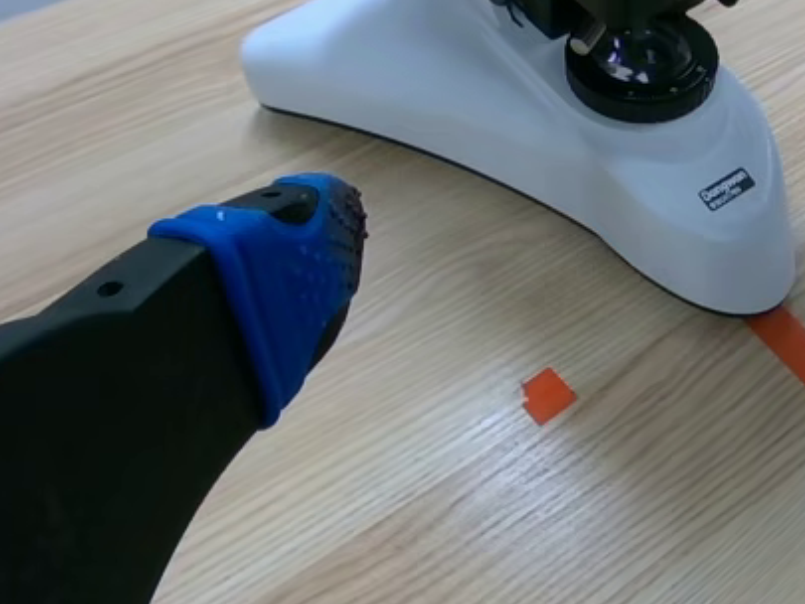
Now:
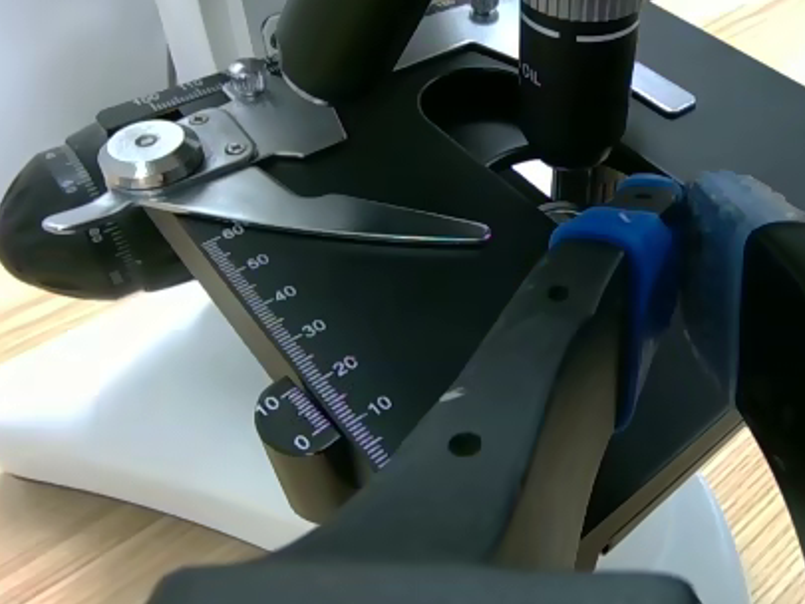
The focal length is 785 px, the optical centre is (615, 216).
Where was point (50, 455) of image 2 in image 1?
[297, 85]
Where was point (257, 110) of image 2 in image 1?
out of view
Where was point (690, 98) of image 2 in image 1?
out of view
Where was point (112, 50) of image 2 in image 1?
out of view
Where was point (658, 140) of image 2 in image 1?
out of view
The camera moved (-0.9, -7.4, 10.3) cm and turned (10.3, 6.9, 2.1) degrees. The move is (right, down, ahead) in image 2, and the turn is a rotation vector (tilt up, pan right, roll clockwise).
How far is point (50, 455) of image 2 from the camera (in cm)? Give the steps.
In image 1: (297, 85)
Lens distortion: too large to triangulate
Depth: about 27.0 cm
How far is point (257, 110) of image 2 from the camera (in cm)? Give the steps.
In image 1: out of view, so can't triangulate
Depth: about 16.9 cm
